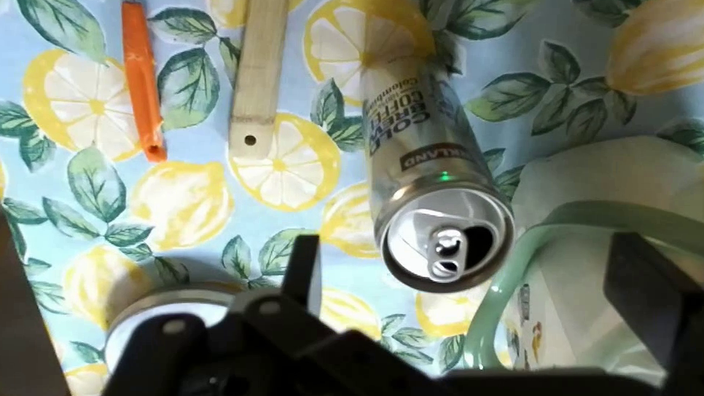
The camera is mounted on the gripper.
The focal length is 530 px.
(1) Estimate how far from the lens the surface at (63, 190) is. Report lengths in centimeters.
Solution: 37.2 centimeters
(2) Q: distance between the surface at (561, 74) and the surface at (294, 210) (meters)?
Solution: 0.201 meters
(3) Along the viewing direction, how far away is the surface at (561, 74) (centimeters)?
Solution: 33.0 centimeters
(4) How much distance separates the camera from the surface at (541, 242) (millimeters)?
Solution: 286 millimeters
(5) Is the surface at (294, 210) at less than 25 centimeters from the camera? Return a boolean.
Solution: false
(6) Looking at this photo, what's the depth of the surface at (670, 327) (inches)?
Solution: 5.0 inches
